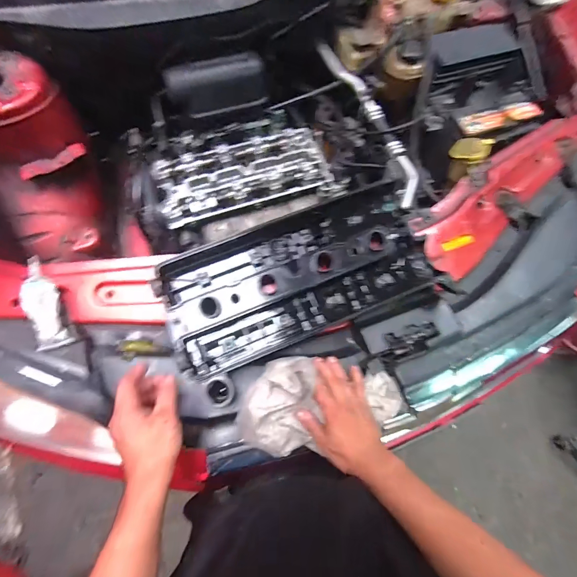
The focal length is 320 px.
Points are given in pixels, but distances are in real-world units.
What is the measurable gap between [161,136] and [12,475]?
173.8cm

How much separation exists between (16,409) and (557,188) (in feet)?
3.828

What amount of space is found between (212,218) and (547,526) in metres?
2.034

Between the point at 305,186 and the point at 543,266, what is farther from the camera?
the point at 305,186

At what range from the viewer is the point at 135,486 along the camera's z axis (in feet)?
1.115

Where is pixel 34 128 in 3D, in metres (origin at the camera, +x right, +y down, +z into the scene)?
(-0.562, -0.354, 0.701)

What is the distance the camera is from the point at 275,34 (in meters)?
0.823

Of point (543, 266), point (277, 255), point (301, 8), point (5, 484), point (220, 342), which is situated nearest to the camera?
point (220, 342)

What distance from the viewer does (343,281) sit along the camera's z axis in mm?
536

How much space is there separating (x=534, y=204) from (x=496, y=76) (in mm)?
348

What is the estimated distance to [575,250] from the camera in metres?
0.667

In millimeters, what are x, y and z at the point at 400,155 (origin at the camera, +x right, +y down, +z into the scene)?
(262, -310, 740)

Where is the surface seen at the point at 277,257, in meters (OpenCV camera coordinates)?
(-0.020, -0.054, 0.559)

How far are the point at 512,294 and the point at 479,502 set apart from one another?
1.290m

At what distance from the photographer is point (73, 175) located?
30.77 inches

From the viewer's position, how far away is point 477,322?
1.914ft

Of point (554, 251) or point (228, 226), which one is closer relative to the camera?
point (554, 251)

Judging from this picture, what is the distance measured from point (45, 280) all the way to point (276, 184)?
21.37 inches

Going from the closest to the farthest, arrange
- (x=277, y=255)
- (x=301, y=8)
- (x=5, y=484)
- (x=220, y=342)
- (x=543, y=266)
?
(x=220, y=342)
(x=277, y=255)
(x=543, y=266)
(x=301, y=8)
(x=5, y=484)

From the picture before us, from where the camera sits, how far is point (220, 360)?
49.1 centimetres

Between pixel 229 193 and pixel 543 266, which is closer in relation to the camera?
pixel 543 266

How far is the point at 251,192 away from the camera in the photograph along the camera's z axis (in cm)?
81.7

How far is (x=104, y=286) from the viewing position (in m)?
0.526
